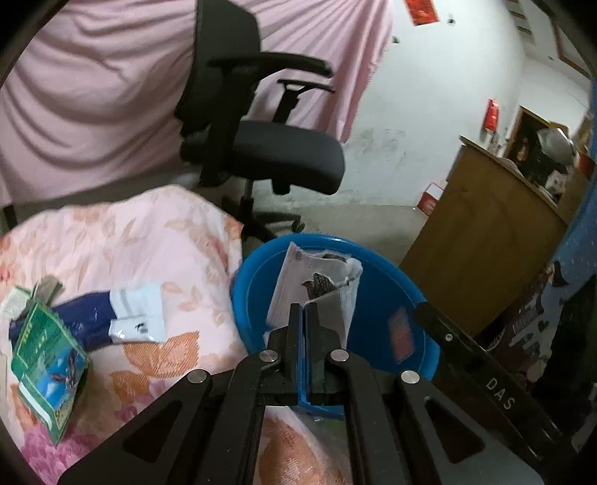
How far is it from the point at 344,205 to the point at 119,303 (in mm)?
1529

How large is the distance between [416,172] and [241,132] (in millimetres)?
1609

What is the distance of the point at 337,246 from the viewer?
36.0 centimetres

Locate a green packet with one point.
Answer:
[49,358]

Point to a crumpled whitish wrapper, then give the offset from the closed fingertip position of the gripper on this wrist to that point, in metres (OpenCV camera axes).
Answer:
(317, 287), offset (0.011, -0.013, 0.008)

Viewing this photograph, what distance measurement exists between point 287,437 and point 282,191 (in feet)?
2.28

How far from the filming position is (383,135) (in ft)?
4.10

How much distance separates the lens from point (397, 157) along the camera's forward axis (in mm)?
1432

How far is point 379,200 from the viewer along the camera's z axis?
1.67m

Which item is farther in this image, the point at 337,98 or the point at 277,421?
the point at 337,98

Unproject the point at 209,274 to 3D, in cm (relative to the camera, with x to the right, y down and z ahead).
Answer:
(-7.5, 1.9, 17.9)

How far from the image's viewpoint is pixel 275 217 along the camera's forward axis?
101.1cm

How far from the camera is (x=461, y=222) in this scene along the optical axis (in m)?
0.55

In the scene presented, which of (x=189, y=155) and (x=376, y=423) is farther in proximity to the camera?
(x=189, y=155)

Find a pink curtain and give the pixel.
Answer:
(93, 93)

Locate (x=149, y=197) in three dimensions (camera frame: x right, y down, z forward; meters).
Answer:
(-0.162, -0.058, 0.205)

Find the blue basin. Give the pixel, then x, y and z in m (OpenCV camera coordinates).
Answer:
(373, 269), at (0.120, 0.029, 0.357)

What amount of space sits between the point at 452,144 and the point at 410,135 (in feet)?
2.19

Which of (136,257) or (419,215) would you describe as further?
(419,215)

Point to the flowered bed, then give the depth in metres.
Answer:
(157, 239), 0.171 metres

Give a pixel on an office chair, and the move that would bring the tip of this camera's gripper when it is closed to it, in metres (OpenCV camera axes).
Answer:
[261, 142], offset (-0.087, -0.287, 0.353)

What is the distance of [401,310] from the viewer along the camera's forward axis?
1.037 feet

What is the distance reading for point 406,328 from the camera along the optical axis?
29.4cm
